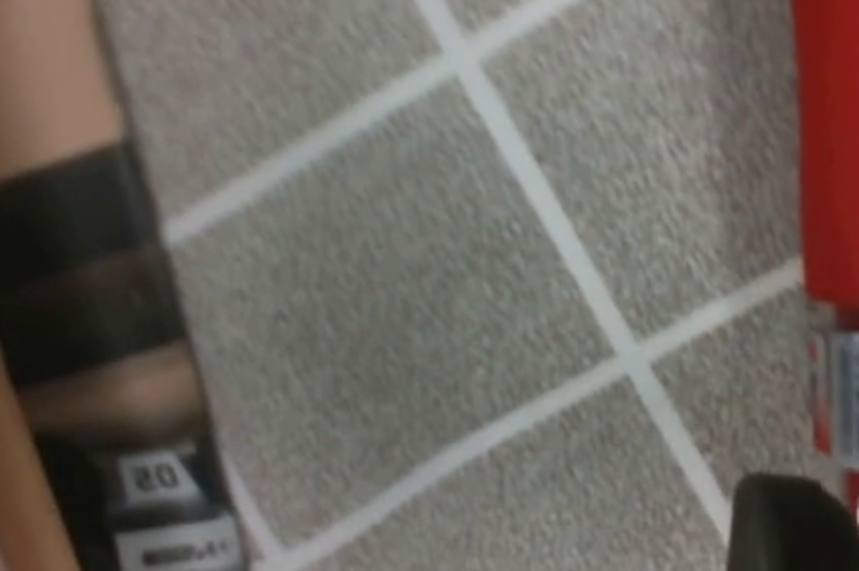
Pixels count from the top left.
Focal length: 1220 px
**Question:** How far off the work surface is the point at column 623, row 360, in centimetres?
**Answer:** ~0.0 cm

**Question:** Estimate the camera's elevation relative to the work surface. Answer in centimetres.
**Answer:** ~13.2 cm

